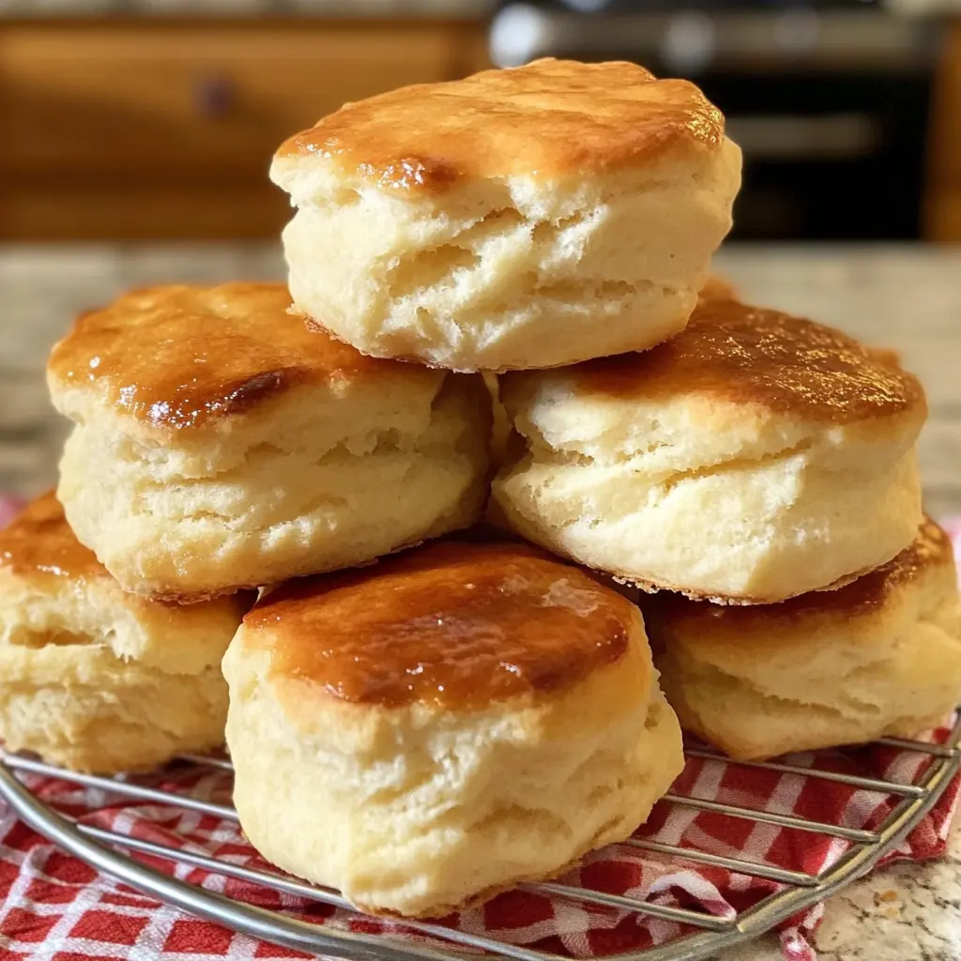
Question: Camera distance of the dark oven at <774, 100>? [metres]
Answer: Approximately 2.648 m

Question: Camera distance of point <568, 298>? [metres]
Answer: Approximately 0.987 m

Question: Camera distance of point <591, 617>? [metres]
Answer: Approximately 0.956 m

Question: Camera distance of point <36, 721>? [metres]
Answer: Approximately 1.079 m

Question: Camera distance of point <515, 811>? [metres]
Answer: Approximately 0.934 m

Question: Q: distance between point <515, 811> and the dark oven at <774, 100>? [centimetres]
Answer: Approximately 191.6 cm

